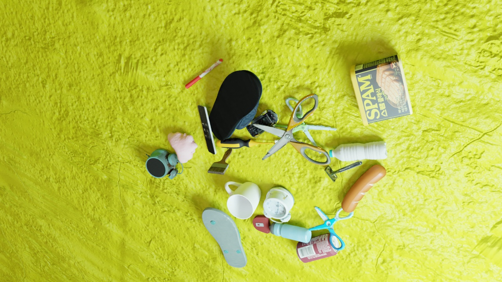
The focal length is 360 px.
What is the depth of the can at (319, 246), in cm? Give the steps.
Opposite edges: (297, 254), (330, 244)
True size across the view ≈ 10.1 cm
Size in pixels = √((330 − 297)² + (254 − 244)²) = 34 px
Depth = focal length × true size / size in pixels = 360 × 10.1 / 34 = 106.9 cm
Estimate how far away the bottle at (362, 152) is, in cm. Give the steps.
Opposite edges: (329, 153), (386, 149)
True size across the view ≈ 14.2 cm
Size in pixels = √((386 − 329)² + (153 − 149)²) = 57 px
Depth = focal length × true size / size in pixels = 360 × 14.2 / 57 = 89.7 cm
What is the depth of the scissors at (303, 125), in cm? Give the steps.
Opposite edges: (286, 105), (336, 128)
True size across the view ≈ 14.3 cm
Size in pixels = √((336 − 286)² + (128 − 105)²) = 55 px
Depth = focal length × true size / size in pixels = 360 × 14.3 / 55 = 93.6 cm
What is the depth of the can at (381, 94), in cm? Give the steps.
Opposite edges: (375, 60), (389, 118)
True size across the view ≈ 13.4 cm
Size in pixels = √((389 − 375)² + (118 − 60)²) = 60 px
Depth = focal length × true size / size in pixels = 360 × 13.4 / 60 = 80.4 cm
